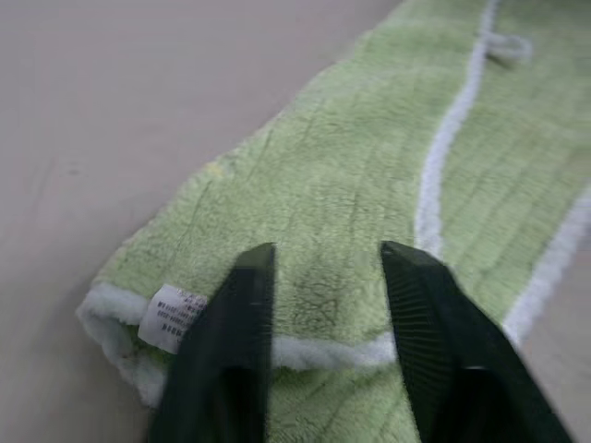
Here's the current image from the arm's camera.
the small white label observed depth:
10.7 cm
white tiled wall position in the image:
White tiled wall not visible
